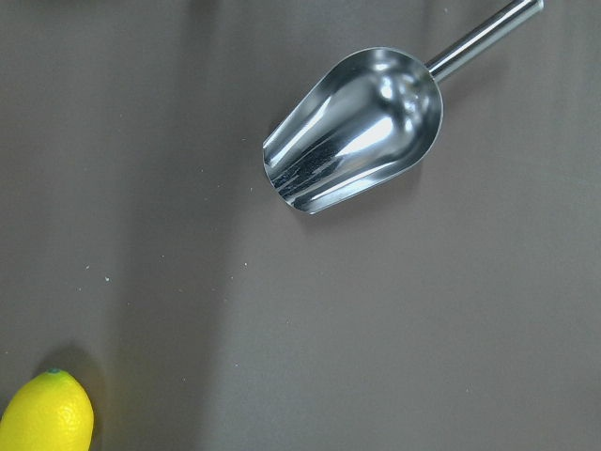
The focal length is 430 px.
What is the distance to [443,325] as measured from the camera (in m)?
0.373

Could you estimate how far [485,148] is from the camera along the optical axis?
372mm

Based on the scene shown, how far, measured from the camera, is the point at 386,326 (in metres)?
0.372

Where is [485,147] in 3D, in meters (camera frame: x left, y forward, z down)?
(-0.157, 0.372, -0.066)

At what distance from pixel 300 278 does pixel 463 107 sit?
7.96 inches

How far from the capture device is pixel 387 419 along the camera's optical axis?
14.70 inches

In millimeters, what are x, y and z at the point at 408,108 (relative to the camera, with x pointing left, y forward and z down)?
(-84, 341, -91)

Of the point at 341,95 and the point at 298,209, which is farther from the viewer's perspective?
the point at 298,209

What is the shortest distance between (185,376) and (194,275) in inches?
3.40

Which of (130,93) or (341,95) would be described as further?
(130,93)

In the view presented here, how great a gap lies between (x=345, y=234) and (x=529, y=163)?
169mm

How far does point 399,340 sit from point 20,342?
324mm

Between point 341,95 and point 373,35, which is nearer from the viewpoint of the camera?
point 341,95

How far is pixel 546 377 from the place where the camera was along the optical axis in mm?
375

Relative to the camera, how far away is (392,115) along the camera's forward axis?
345mm

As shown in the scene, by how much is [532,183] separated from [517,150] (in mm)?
31

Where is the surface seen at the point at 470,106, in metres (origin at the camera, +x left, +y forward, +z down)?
(-0.145, 0.371, -0.100)

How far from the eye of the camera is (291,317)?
37.1 centimetres

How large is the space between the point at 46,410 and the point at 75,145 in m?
0.210

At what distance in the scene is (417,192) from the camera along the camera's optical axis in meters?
0.372

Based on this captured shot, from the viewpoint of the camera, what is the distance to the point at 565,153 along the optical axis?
373mm
